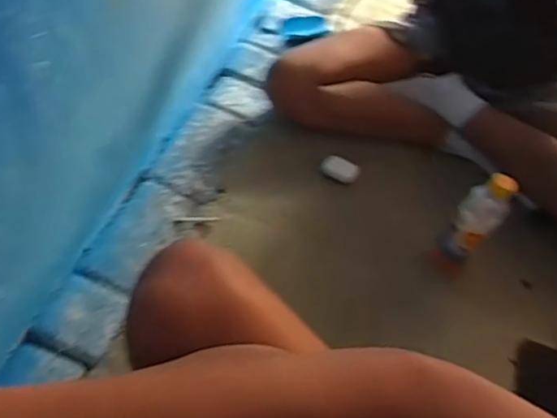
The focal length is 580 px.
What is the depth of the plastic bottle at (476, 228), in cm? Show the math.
Endpoints: (510, 177), (439, 267)
Actual size ≈ 17.5 cm
Size in pixels = √((510 − 439)² + (267 − 177)²) = 115 px
Distance = focal length × actual size ÷ size in pixels = 580 × 17.5 ÷ 115 = 88.3 cm
